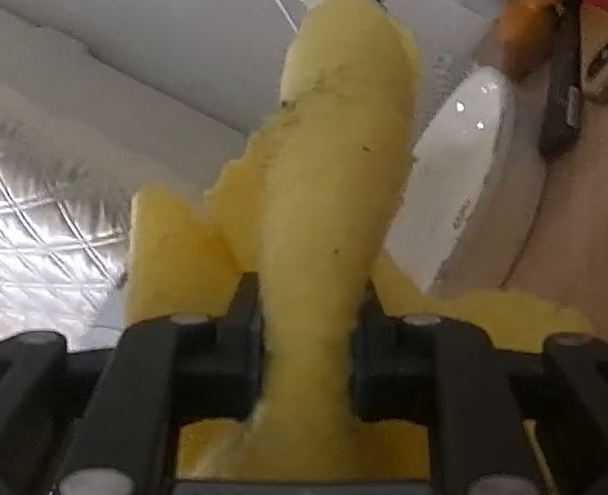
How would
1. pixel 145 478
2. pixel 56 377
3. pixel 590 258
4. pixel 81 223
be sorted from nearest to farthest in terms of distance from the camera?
pixel 145 478
pixel 56 377
pixel 590 258
pixel 81 223

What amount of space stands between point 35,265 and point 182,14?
0.26 meters

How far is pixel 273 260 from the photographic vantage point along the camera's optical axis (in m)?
0.11

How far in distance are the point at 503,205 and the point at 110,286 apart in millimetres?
395

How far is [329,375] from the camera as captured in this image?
9.7 centimetres

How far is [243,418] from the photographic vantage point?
9.2cm

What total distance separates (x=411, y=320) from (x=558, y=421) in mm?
26

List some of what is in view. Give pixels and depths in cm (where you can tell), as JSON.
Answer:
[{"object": "yellow cloth", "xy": [332, 197], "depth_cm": 11.7}, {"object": "white bowl", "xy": [469, 169]}]

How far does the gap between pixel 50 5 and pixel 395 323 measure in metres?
0.53

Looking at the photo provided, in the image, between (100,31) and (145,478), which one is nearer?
(145,478)

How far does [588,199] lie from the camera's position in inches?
8.72

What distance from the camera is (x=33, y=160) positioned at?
0.50 metres

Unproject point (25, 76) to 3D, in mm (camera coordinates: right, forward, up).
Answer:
(-222, 510, 130)

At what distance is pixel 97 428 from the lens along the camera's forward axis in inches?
2.72

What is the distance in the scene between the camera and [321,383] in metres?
0.10

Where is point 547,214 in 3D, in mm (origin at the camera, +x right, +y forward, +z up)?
(90, 248, 10)

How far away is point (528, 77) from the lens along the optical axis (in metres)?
0.30
